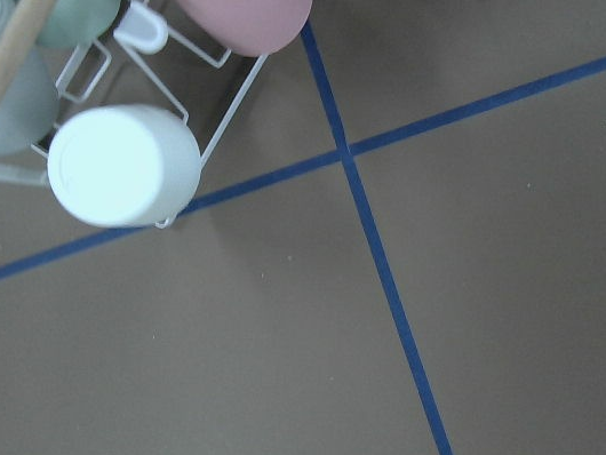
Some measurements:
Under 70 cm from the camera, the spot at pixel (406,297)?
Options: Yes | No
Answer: Yes
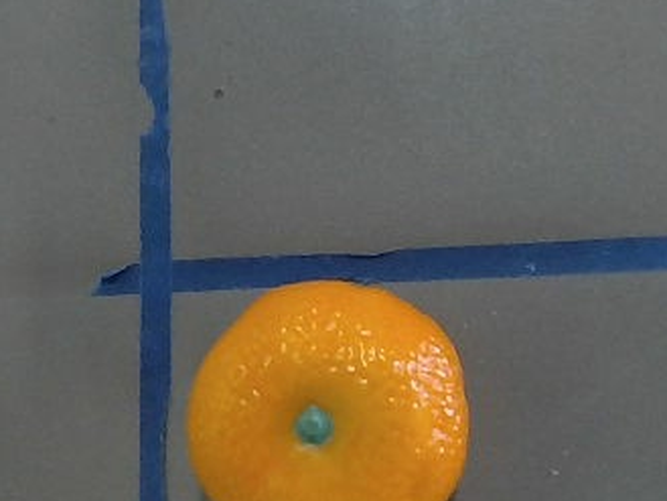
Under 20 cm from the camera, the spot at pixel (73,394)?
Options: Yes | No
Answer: No
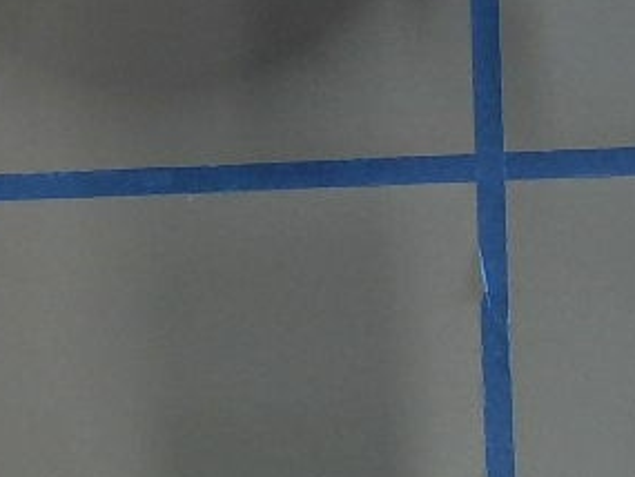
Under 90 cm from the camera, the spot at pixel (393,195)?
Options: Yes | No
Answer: Yes
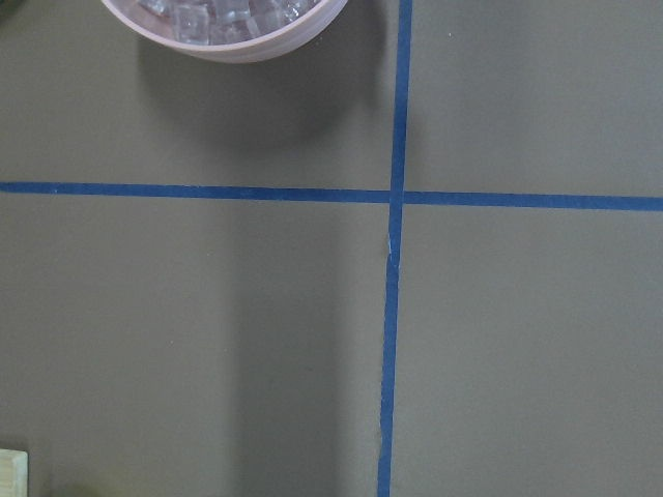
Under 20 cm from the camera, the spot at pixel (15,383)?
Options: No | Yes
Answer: No
